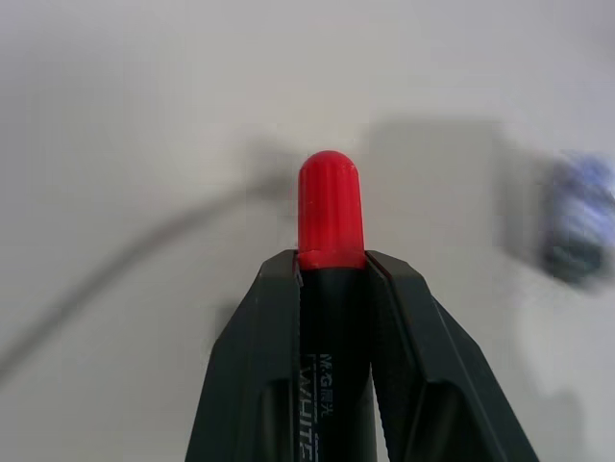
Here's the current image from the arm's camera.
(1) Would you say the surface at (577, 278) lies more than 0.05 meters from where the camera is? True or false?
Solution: True
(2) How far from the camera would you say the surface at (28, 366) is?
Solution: I'd say 0.103 meters.
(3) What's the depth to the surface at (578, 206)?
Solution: The camera is 0.119 meters from the surface at (578, 206).
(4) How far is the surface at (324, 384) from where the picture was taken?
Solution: Approximately 0.082 meters.
